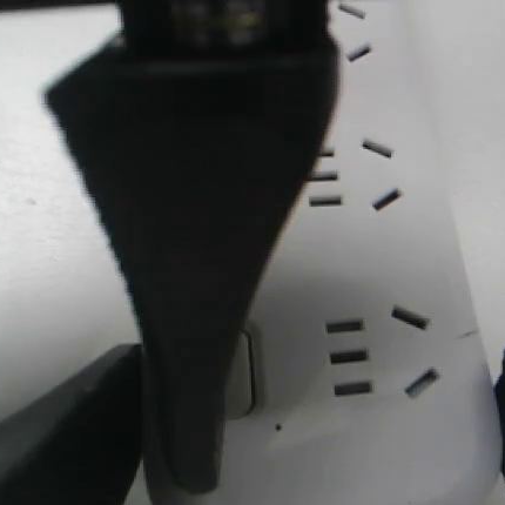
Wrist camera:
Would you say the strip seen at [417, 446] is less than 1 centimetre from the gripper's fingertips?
no
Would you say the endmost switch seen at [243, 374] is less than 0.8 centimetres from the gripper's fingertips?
no
